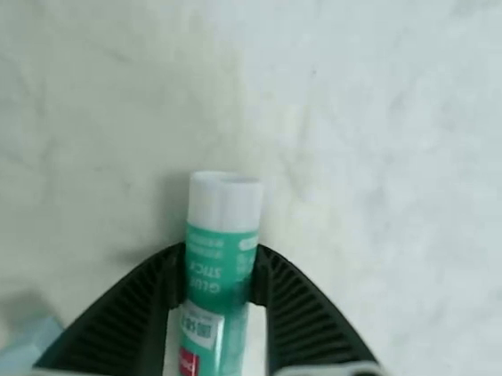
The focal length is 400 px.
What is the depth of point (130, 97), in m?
0.12
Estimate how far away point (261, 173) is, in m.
0.13
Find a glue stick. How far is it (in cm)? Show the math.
Location: (225, 214)
Opposite edges: (186, 293), (247, 298)
Span in the image = √((247 − 186)² + (298 − 293)²) = 61 px
Physical span ≈ 2.0 cm
Distance = focal length × physical span / span in the image = 400 × 2.0 / 61 = 13.1 cm
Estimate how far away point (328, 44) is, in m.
0.13
